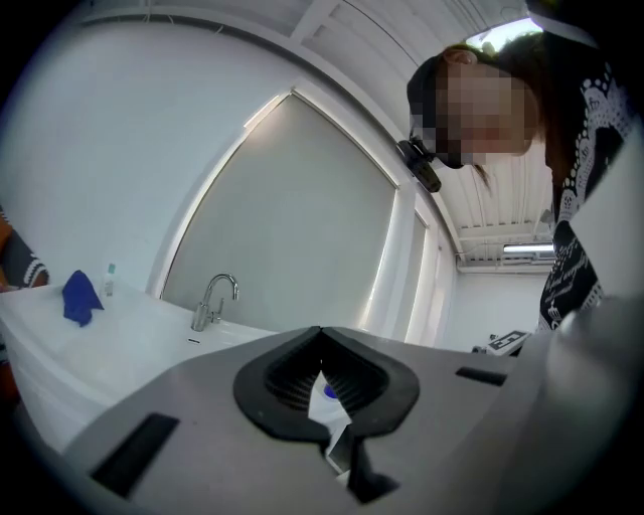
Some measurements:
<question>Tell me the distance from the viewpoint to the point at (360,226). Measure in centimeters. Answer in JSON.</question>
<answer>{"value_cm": 134.8}</answer>
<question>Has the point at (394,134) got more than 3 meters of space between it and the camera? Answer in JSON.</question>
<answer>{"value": false}</answer>
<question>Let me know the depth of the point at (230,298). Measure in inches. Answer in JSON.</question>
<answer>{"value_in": 29.9}</answer>
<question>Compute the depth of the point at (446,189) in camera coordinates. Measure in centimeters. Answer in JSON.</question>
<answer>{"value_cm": 179.7}</answer>
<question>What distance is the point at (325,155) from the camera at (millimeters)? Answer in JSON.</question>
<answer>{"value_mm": 1146}</answer>
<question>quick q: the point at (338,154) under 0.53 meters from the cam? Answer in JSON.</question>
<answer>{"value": false}</answer>
